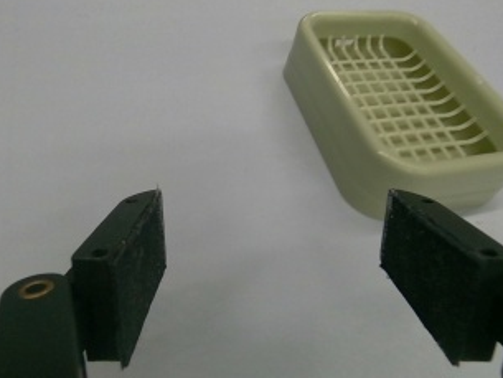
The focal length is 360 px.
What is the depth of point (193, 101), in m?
0.198
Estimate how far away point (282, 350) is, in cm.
12.7
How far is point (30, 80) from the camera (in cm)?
19.5
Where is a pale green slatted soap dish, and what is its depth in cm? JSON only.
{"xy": [419, 131], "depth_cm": 17.7}
